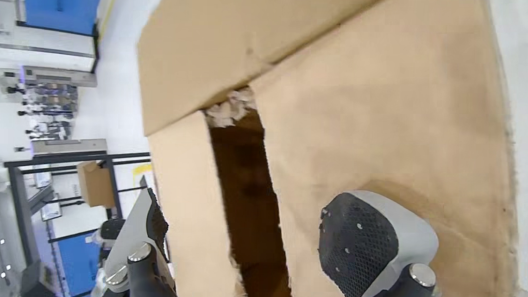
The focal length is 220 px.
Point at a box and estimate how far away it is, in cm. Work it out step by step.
Location: (94, 185)
Endpoints: (91, 161), (99, 205)
Apparent size = √((99 − 91)² + (205 − 161)²) = 45 px
Actual size ≈ 21.6 cm
Depth = focal length × actual size ÷ apparent size = 220 × 21.6 ÷ 45 = 105.6 cm
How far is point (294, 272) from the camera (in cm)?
14.8
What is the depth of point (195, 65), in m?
0.178
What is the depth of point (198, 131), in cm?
20.0
